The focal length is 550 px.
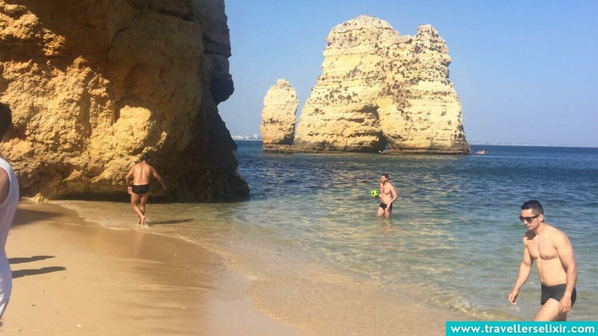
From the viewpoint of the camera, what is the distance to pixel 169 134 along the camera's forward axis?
1311 centimetres

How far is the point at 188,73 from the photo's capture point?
13469mm

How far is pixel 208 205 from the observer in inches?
576

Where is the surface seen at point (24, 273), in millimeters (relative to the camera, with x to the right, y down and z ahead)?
(-2935, 1126, 5875)

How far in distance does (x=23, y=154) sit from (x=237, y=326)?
28.4 feet

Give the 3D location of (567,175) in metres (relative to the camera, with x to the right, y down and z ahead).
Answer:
(20.25, 0.55, 41.41)

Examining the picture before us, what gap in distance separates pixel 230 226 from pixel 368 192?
10.5m

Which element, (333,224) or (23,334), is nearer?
(23,334)

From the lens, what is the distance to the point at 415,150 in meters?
62.8

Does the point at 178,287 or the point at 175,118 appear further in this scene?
the point at 175,118

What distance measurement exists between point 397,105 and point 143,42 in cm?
5164

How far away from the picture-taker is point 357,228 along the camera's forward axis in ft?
38.9

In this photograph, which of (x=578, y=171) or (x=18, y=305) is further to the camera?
(x=578, y=171)

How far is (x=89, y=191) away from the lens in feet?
43.0

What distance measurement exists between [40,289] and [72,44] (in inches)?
295

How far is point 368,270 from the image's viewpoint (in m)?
7.89

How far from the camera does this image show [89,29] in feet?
37.4

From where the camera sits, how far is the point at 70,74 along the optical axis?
38.4 feet

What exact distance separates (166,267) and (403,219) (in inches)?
309

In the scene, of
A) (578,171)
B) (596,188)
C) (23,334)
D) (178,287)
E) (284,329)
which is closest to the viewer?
(23,334)

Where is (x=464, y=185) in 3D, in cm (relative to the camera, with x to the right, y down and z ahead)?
(806, 84, 2678)

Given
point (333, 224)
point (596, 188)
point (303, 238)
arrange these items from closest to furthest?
point (303, 238)
point (333, 224)
point (596, 188)

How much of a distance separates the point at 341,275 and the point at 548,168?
49904mm
